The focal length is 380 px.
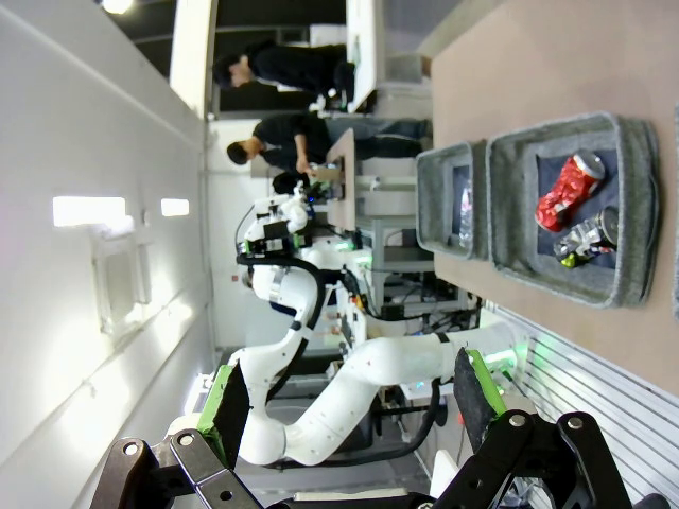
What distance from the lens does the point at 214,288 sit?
5626mm

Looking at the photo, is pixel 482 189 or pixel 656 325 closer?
pixel 656 325

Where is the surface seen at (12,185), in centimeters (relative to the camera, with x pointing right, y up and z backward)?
(-159.8, 38.3, -139.1)

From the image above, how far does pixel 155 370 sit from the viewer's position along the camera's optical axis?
3.14 meters

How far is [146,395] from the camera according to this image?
2917mm

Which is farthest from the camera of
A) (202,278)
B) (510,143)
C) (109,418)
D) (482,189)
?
(202,278)

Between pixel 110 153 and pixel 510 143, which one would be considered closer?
pixel 510 143

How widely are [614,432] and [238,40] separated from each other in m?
6.51

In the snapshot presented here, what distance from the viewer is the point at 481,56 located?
0.70 m

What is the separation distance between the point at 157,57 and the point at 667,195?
20.477ft

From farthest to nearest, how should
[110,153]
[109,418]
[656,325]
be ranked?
[110,153] > [109,418] > [656,325]

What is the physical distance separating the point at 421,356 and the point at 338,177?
1.85m

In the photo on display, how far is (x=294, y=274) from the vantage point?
35.79 inches

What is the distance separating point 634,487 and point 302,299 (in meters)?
0.82

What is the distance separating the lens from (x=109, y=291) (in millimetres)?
2454

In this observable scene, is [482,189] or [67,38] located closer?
[482,189]

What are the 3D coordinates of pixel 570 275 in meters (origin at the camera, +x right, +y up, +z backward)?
(0.344, -0.018, -0.503)

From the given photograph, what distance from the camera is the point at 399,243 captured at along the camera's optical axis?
2.75m

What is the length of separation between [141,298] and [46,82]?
6.402ft

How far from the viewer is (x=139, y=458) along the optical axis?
8.3 centimetres

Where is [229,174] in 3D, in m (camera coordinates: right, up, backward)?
(-1.594, 1.311, -5.516)

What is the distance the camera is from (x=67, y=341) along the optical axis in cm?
183.2

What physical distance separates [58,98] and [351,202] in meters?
1.94
